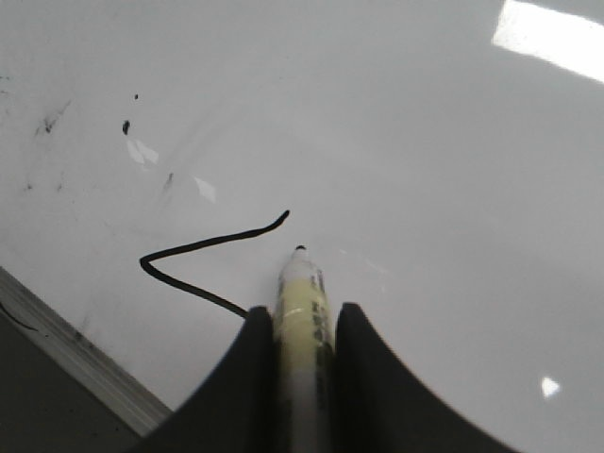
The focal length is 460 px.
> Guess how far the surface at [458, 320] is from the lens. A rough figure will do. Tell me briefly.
Maybe 18 centimetres.
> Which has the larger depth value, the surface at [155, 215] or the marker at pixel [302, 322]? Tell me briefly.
The surface at [155, 215], I'd say.
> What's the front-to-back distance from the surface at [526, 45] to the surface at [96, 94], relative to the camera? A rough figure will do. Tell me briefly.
The surface at [96, 94] is farther by 6 centimetres.
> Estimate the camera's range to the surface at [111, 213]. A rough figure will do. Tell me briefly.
24 centimetres, roughly.
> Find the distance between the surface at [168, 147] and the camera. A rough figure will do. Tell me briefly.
Maybe 23 centimetres.
